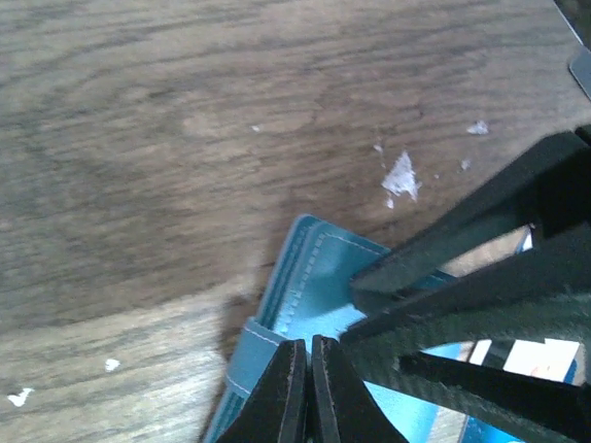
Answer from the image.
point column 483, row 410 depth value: 0.100 meters
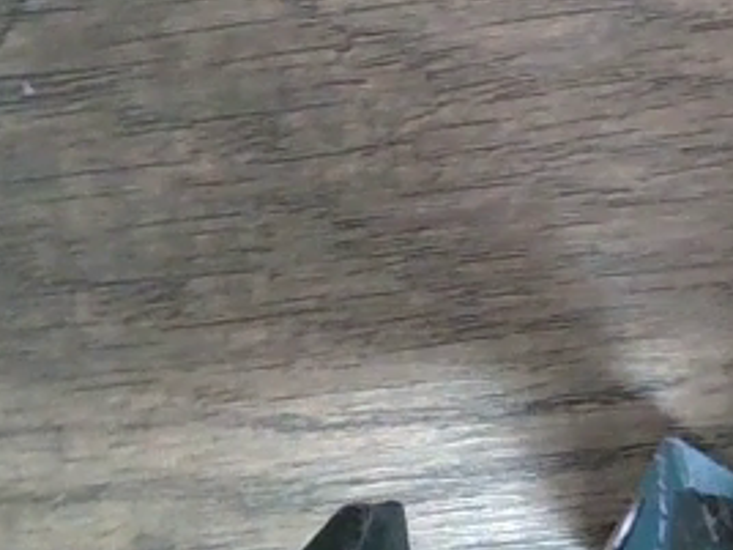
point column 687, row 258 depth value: 0.141 meters
